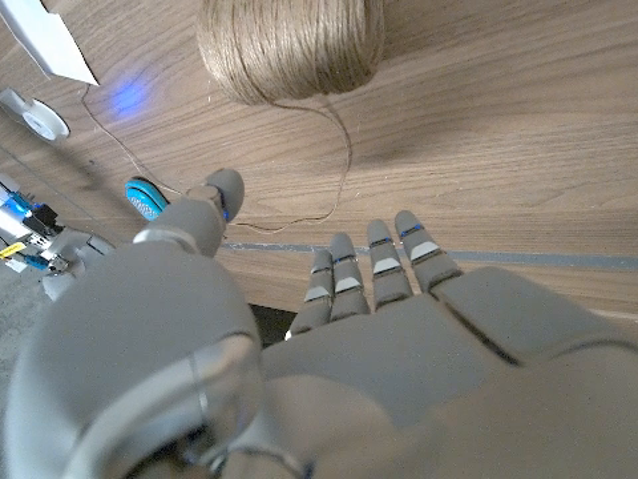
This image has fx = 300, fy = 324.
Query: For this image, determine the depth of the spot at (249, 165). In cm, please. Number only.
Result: 36.1
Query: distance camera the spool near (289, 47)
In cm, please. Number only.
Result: 16.7
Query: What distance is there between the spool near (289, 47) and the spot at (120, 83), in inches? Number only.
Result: 10.5
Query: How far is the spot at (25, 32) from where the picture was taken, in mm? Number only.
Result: 309
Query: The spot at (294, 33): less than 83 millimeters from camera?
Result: nope
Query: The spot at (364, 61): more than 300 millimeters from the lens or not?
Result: nope
